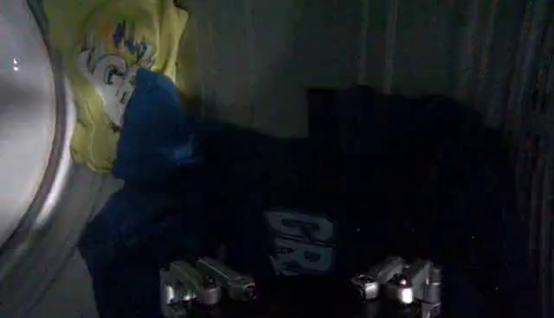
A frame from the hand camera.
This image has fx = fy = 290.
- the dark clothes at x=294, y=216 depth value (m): 0.314
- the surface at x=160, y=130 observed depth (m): 0.347
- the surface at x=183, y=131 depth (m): 0.349
